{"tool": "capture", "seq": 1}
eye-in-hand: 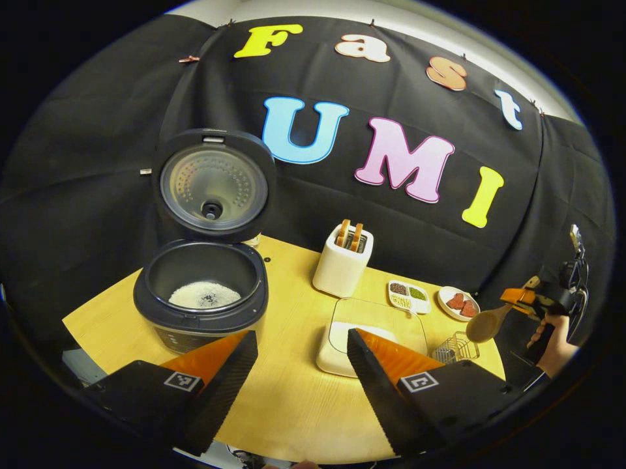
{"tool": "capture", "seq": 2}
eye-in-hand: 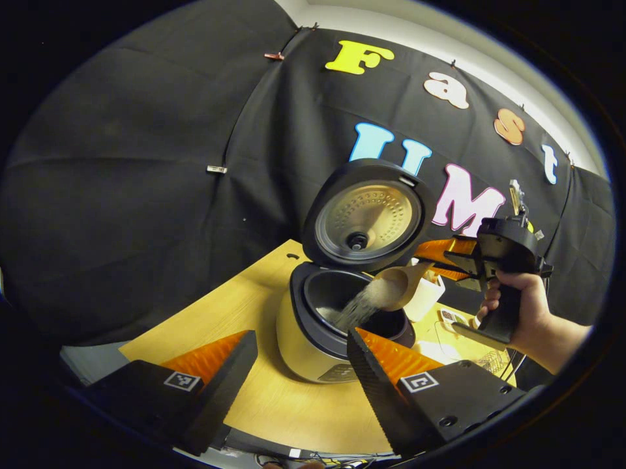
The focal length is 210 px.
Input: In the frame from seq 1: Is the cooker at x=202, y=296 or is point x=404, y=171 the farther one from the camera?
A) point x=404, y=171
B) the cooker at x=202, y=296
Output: A
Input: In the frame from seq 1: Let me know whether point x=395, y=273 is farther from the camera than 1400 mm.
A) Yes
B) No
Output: B
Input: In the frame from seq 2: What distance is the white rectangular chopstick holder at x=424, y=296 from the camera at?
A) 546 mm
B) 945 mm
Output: A
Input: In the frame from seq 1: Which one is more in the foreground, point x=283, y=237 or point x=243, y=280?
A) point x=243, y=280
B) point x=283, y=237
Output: A
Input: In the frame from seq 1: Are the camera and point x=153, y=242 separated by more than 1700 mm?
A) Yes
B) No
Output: B
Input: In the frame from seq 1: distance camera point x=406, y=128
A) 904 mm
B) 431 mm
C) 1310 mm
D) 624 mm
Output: D
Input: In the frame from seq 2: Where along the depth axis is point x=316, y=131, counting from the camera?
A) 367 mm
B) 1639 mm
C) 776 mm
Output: C
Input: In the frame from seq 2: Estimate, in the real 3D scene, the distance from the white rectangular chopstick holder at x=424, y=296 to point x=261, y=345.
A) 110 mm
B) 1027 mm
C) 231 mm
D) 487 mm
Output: D
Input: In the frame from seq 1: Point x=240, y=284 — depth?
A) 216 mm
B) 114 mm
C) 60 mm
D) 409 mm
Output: D
